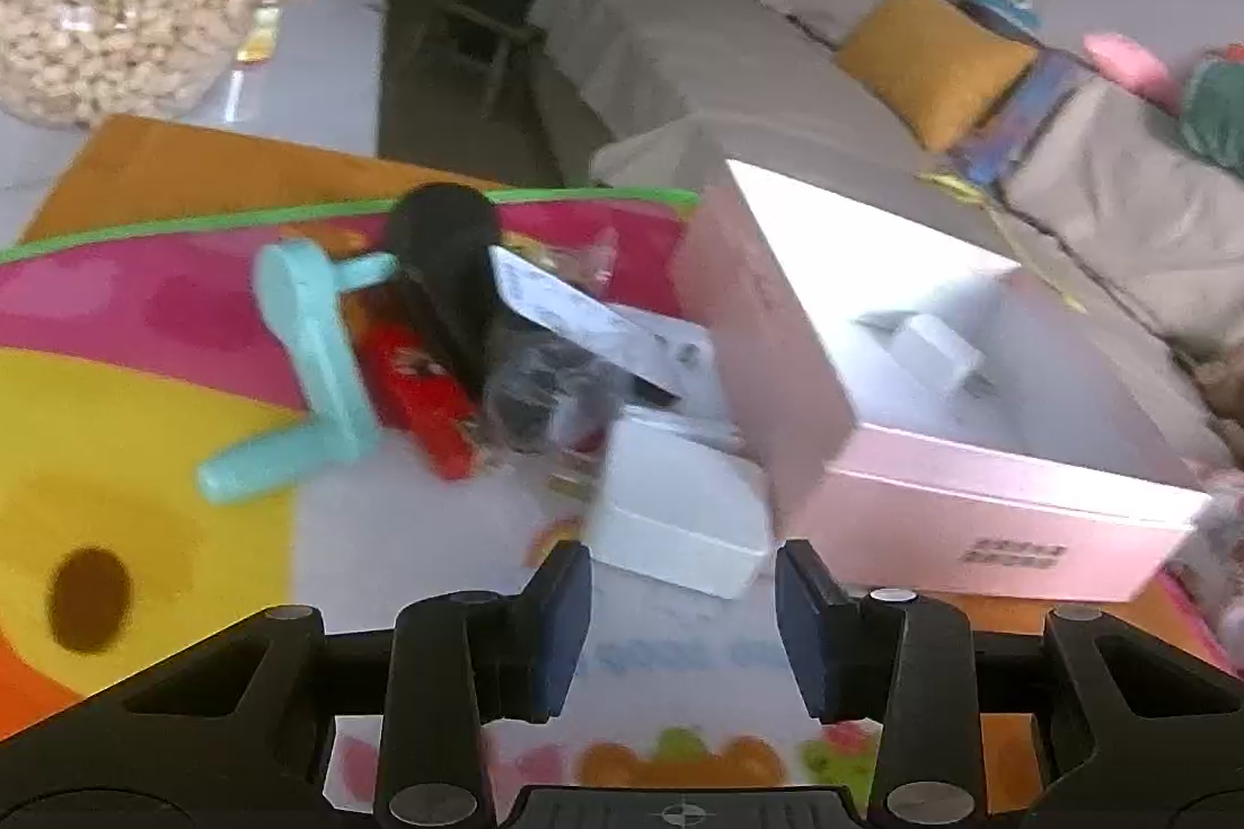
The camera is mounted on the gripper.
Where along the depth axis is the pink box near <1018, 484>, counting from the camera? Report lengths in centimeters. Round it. 28 centimeters
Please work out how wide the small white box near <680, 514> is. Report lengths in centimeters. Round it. 6 centimeters
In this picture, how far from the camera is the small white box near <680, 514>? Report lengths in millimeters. 250 millimeters
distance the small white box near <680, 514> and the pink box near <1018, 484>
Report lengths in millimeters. 119 millimeters
